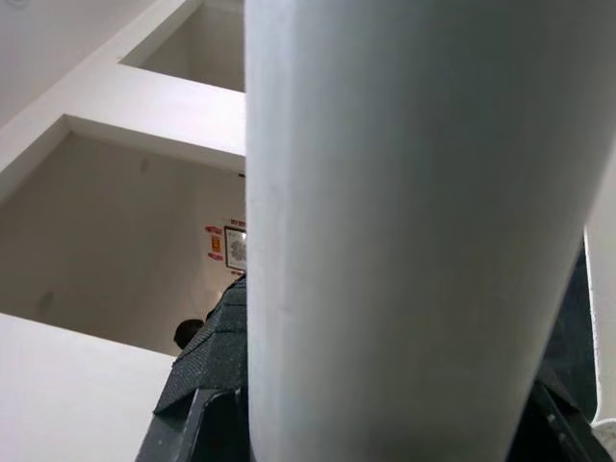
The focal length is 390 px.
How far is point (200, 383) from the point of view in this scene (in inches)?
2.38

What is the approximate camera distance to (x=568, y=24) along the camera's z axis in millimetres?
40

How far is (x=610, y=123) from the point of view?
0.146 feet

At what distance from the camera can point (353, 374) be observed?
5.4 cm

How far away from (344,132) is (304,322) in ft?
0.084

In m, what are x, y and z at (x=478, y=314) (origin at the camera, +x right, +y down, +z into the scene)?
(0.022, 0.011, 0.051)

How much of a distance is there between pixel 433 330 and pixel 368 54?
1.38 inches

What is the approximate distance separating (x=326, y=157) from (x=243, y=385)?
38 mm

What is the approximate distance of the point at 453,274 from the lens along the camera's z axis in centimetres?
4.8

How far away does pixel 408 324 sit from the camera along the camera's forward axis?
2.00 inches

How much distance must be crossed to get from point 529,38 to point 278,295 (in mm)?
42

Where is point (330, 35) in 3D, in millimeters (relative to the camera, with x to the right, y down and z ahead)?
(2, -21, 41)

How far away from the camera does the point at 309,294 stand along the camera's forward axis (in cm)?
5.1

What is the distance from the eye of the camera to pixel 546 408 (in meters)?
0.063

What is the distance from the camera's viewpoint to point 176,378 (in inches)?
2.47

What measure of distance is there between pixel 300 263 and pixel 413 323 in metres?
0.017

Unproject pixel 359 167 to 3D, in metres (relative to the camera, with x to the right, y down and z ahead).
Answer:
(0.006, -0.007, 0.044)
